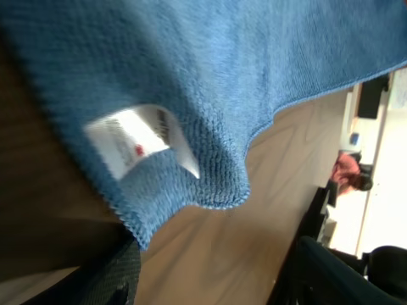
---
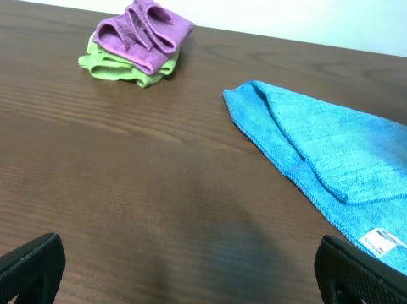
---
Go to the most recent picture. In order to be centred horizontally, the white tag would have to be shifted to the left.
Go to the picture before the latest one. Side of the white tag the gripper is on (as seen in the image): right
